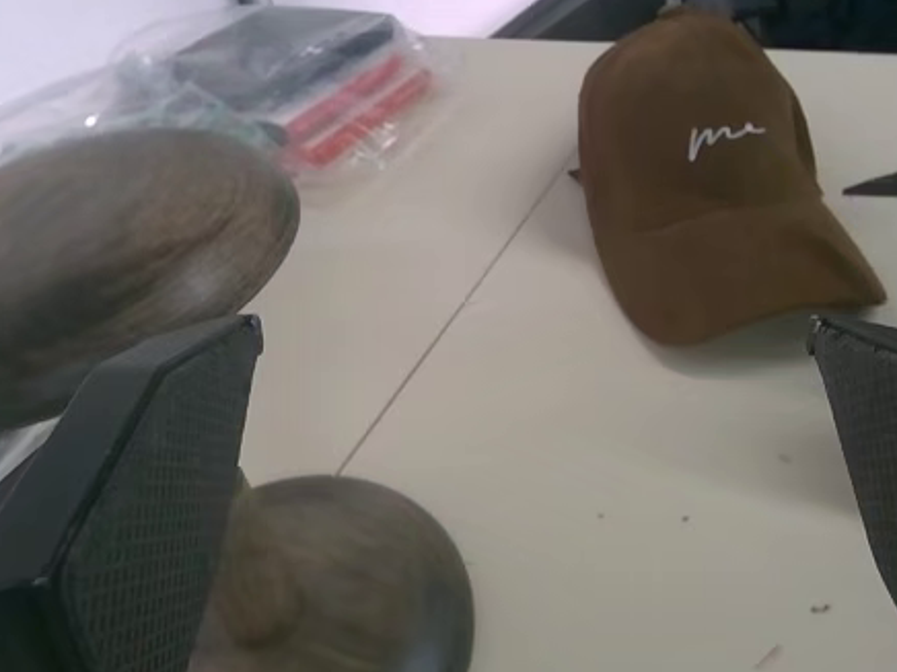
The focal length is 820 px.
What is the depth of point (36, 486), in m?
0.063
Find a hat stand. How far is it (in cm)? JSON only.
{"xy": [103, 243], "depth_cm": 17.7}
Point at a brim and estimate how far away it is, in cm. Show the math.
Pixel: (694, 280)
Endpoints: (610, 284), (864, 260)
Size in pixels = √((864 - 610)² + (284 - 260)²) = 255 px
Actual size ≈ 12.8 cm
Distance from the camera = focal length × actual size / size in pixels = 820 × 12.8 / 255 = 41.2 cm
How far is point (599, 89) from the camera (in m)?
0.474
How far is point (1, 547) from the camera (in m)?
0.058
